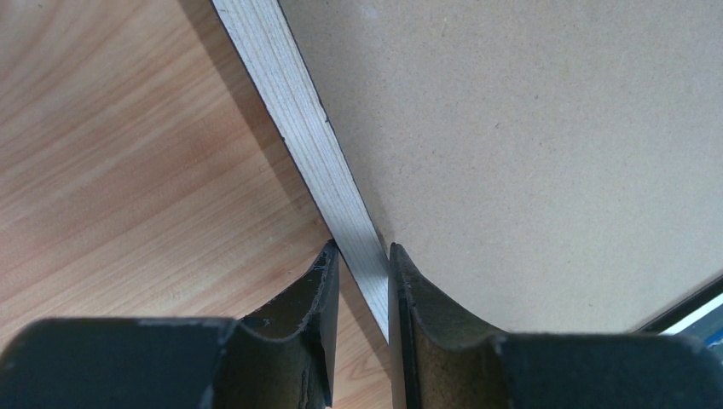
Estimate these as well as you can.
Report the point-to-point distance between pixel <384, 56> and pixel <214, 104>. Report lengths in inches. roughly 2.3 in
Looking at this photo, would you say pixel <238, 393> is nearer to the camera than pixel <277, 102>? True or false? true
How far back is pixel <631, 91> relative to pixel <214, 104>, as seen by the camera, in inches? roughly 2.2 in
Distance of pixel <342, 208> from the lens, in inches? roughly 5.4 in
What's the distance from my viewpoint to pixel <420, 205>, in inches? roughly 6.3 in
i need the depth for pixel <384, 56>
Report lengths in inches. roughly 5.0 in
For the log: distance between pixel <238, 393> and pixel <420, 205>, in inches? roughly 5.0 in
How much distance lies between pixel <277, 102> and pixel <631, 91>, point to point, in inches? roughly 6.6 in
